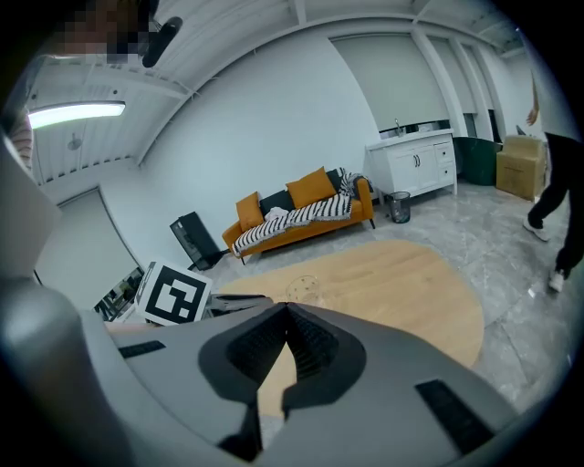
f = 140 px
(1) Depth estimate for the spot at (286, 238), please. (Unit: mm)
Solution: 1434 millimetres
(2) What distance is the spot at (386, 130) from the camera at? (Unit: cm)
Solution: 138.5 centimetres
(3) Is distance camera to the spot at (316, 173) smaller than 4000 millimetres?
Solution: yes
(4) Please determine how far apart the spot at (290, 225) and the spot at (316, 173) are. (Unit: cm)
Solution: 74.6 centimetres
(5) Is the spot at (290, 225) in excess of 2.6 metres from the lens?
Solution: no
